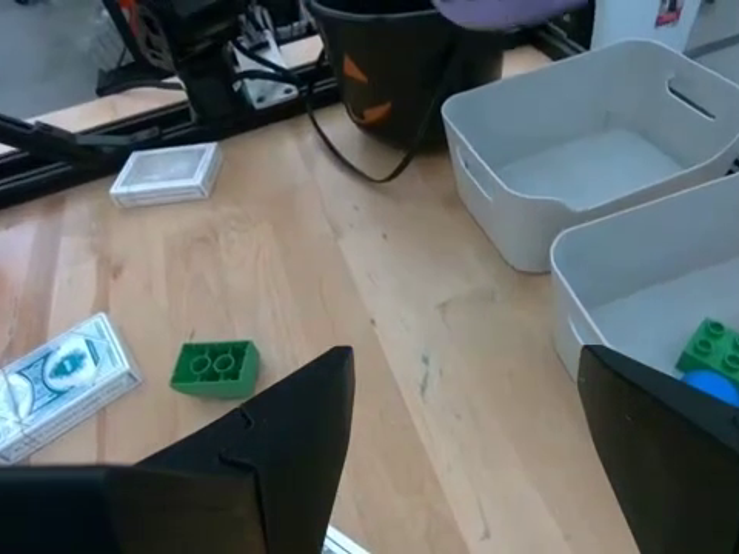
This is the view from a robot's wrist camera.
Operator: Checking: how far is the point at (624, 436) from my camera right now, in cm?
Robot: Close to 8.2 centimeters.
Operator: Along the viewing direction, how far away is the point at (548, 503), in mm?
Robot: The camera is 253 millimeters from the point at (548, 503).
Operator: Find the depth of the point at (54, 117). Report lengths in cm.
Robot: It's roughly 63.7 centimeters from the lens.
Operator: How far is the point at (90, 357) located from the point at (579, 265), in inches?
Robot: ~13.0 inches
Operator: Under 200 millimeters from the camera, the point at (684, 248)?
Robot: No.
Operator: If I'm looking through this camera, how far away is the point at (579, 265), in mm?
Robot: Roughly 285 millimeters from the viewpoint.
